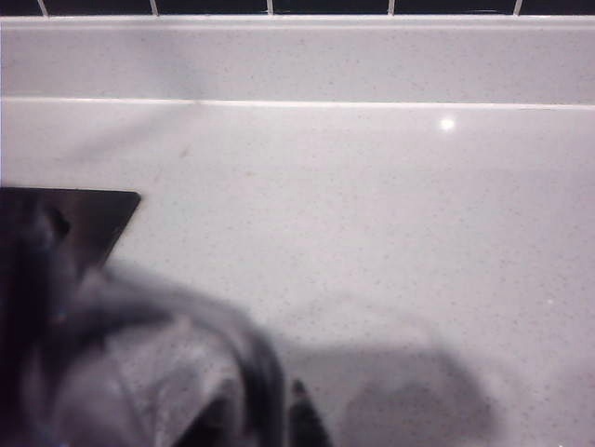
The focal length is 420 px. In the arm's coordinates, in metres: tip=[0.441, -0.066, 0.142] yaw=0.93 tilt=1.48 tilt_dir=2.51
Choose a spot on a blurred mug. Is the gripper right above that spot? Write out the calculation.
Blurred mug: pixel (149, 372)
Spot straight below the gripper: below the picture
Offset right in the picture ≈ -0.049 m
Offset up in the picture ≈ 0.035 m
Picture right, in the arm's axes = (cos(yaw), sin(yaw)) = (cos(0.93), sin(0.93)) = (0.598, 0.802)
Picture up, in the arm's axes = (-sin(yaw), cos(yaw)) = (-0.802, 0.598)
Move = offset right * picture right + offset up * picture up = -0.049 * (0.598, 0.802) + 0.035 * (-0.802, 0.598) = (-0.057, -0.018) m
Target = tip + move = (0.441, -0.066) + (-0.057, -0.018) = (0.384, -0.084) m
Distance to move = sqrt((-0.057)^2 + (-0.018)^2) = 0.060 m
Lined up (within 0.02 m)? 0.060 >= 0.02, so no
